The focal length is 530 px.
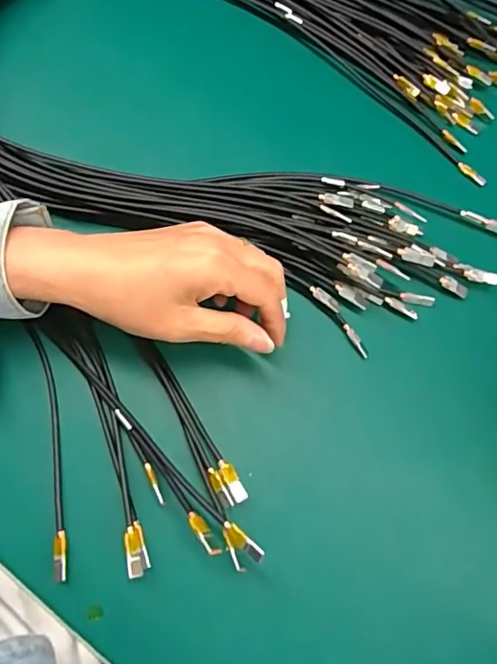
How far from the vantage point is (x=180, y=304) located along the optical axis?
0.285 metres

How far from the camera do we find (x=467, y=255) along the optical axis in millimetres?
384

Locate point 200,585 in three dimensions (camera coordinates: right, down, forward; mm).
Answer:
(-29, 139, 340)

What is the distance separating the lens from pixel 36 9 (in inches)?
16.39

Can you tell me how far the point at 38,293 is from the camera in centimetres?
28.3

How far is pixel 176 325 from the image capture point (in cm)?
28.8

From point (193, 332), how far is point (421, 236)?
196 millimetres

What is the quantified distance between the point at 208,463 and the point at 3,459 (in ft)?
0.431

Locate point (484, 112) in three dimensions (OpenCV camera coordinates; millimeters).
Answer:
(192, -184, 408)

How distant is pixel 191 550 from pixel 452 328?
221 mm

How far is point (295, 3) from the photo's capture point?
1.334ft

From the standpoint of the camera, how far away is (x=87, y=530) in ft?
1.125

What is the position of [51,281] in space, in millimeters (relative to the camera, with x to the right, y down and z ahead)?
(-104, -31, 276)

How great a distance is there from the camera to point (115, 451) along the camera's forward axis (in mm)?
338

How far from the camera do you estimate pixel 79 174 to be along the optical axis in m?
0.352

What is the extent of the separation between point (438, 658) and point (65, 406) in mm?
267

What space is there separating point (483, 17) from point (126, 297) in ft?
1.316

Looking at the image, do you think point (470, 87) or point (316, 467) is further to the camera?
point (470, 87)

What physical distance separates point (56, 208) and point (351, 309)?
21.6 centimetres

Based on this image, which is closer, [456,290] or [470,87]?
[456,290]
